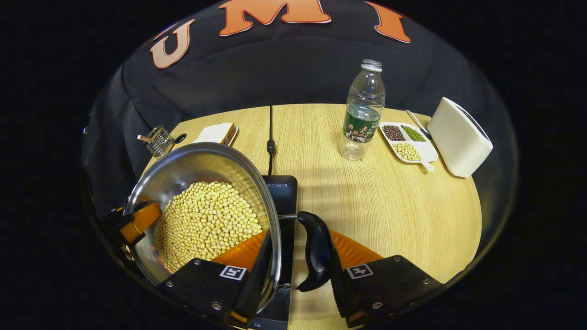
> Find out if the black induction cooktop near (282, 192) is farther than 12cm from the camera
yes
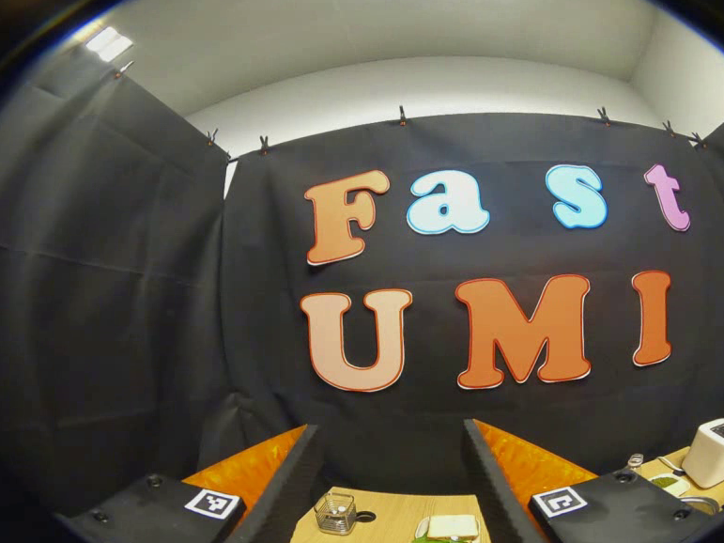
> Find out if the spot at pixel (205, 412) is farther than 100cm from the camera
no
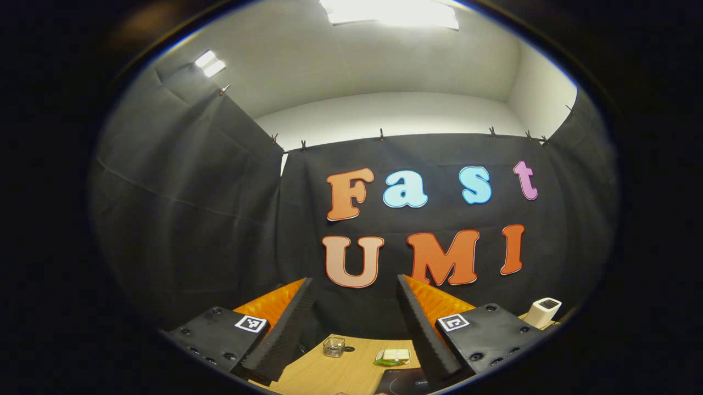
> Find out if the spot at pixel (385, 171) is farther than 62cm from the camera
yes
